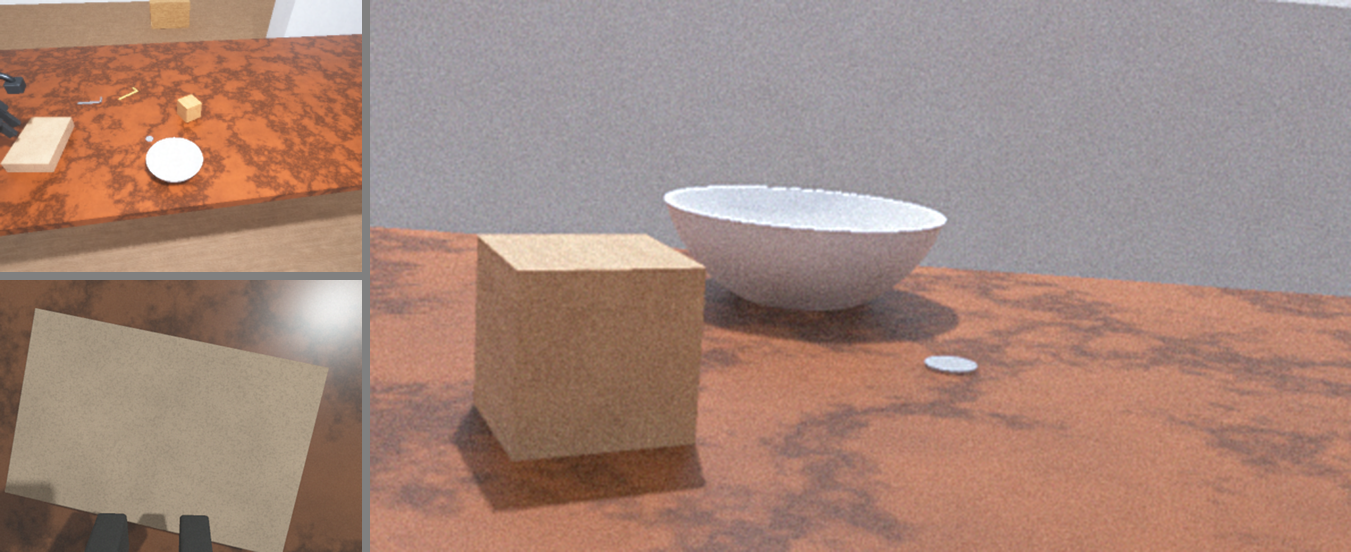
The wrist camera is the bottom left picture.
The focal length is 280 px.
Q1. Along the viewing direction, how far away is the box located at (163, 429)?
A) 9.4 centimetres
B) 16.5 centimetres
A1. B

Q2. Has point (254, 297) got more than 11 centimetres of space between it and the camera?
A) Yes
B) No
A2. A

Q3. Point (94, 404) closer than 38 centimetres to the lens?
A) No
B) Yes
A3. B

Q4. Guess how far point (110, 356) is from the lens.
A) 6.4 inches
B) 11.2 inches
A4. A

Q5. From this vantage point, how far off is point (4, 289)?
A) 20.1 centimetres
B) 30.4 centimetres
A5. A

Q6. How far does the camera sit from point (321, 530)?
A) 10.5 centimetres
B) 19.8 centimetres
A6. B

